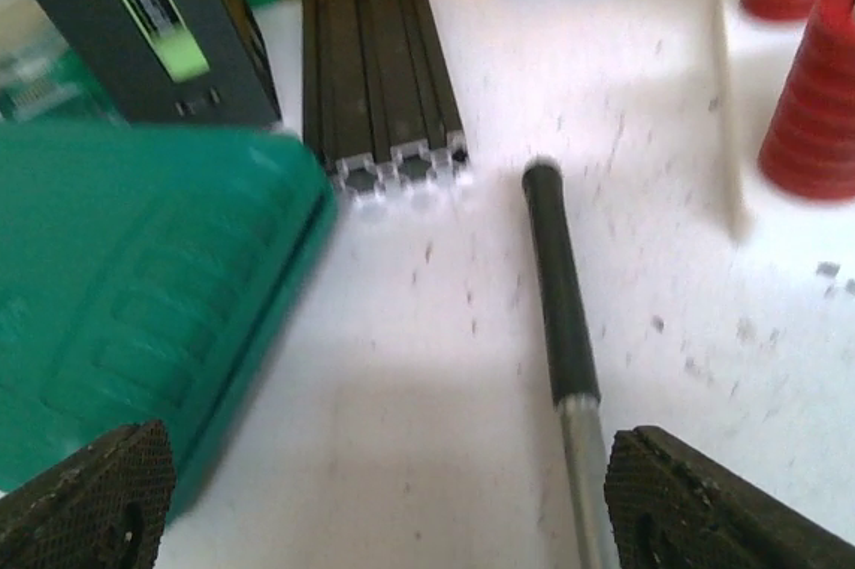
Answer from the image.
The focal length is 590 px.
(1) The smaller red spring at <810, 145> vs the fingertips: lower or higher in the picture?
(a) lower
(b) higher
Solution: b
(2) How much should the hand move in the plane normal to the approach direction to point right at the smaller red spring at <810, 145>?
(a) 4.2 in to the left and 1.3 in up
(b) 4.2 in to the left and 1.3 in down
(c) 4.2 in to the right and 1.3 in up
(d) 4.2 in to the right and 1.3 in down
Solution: c
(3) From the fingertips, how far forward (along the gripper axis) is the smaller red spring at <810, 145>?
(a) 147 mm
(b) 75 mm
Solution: b
